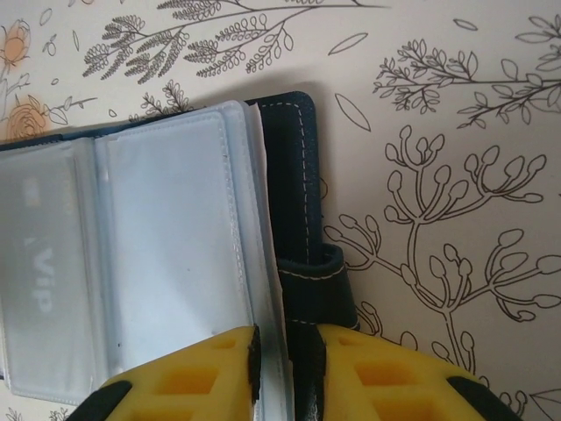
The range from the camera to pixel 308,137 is 4 in.
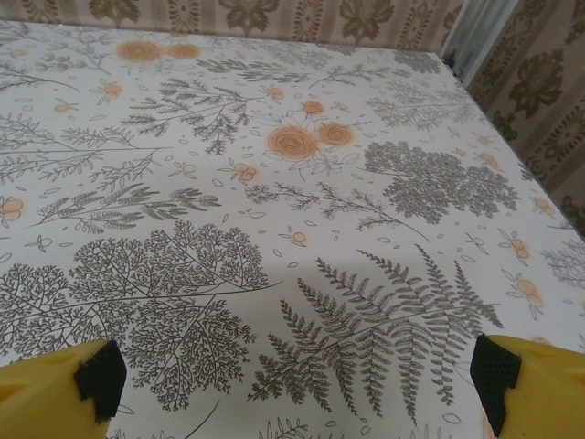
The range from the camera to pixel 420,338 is 8 in.
